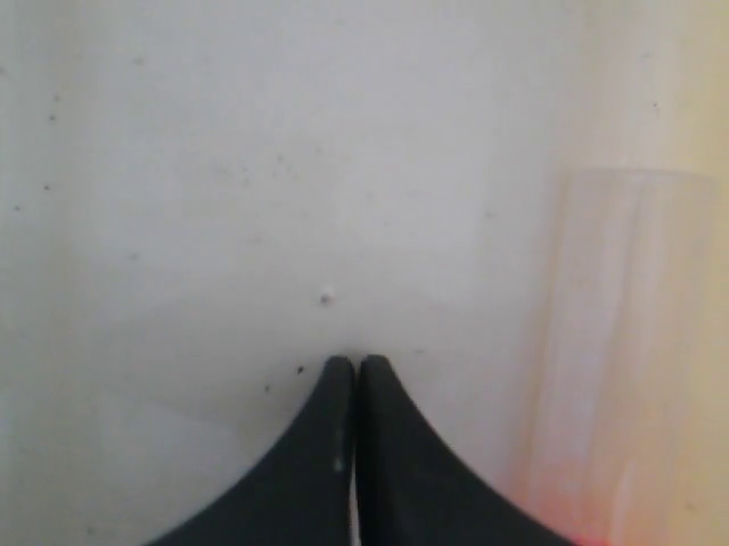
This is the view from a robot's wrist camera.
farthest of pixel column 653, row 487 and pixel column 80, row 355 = pixel column 653, row 487
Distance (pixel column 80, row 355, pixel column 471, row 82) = 3.9 in
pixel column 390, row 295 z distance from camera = 4.8 in
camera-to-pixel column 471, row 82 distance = 4.8 in
